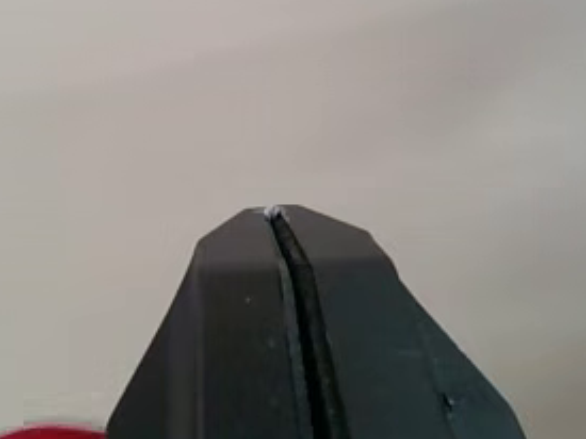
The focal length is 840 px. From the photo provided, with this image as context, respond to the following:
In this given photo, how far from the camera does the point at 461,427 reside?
65 millimetres

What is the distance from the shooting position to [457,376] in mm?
69

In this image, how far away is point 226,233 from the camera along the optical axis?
0.085m

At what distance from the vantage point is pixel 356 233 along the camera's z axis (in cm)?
8.5

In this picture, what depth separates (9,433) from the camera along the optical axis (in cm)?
21.9

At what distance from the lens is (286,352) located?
69 mm

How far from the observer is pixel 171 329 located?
0.243 ft

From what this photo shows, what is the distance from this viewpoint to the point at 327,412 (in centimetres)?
6.5

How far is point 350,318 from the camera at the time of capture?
0.072 m
